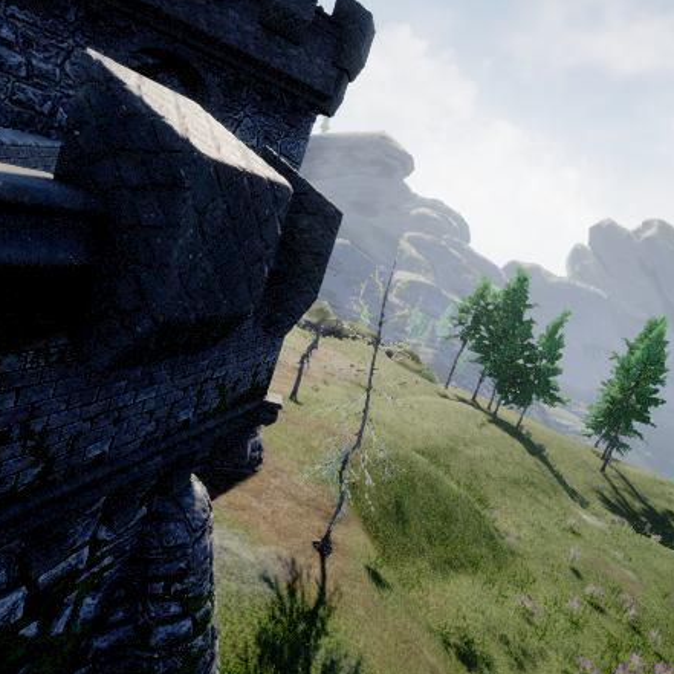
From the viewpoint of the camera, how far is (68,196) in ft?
11.0

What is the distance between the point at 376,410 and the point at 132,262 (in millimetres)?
30031

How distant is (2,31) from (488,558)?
2330cm

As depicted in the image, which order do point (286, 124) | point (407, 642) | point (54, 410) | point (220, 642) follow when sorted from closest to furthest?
point (54, 410)
point (220, 642)
point (407, 642)
point (286, 124)

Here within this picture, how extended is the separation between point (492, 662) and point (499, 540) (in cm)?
739

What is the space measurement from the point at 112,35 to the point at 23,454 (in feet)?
39.2

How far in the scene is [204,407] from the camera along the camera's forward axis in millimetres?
6083

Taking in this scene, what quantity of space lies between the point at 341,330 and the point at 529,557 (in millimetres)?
43280

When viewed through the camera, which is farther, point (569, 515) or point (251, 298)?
point (569, 515)

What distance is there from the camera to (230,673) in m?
10.1

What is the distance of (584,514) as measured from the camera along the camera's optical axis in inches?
1152

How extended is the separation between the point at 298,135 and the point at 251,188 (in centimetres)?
1286

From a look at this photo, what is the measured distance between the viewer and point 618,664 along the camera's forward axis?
1673cm

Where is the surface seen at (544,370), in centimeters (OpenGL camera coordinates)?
(1669, -250, -3981)

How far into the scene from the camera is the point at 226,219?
148 inches

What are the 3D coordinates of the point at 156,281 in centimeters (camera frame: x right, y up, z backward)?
(-131, 41, -352)

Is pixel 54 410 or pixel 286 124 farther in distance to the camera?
pixel 286 124

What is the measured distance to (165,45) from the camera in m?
12.3

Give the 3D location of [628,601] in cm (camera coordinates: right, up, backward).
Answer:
(1210, -1081, -2153)

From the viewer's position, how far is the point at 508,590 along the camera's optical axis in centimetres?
1941

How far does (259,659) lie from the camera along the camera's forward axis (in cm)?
1107

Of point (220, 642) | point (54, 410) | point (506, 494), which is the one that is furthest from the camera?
point (506, 494)

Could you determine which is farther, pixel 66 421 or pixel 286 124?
pixel 286 124
